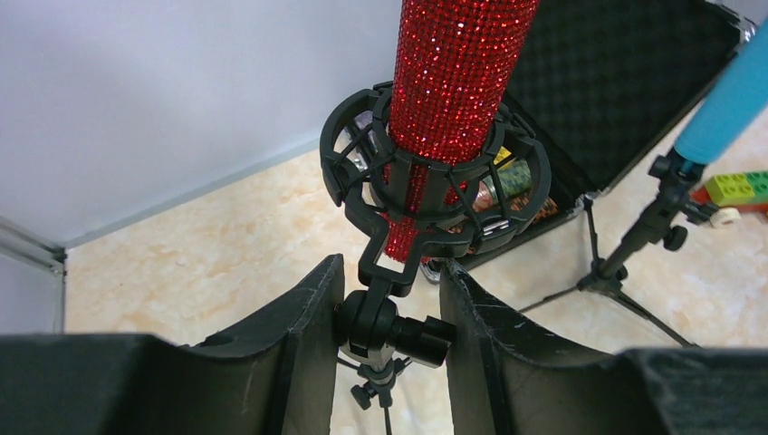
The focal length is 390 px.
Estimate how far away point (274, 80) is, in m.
0.523
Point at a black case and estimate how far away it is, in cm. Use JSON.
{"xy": [622, 62], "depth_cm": 41.2}
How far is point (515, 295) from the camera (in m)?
0.452
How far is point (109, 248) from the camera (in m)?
0.555
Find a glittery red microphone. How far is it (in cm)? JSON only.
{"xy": [462, 36], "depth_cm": 10.3}
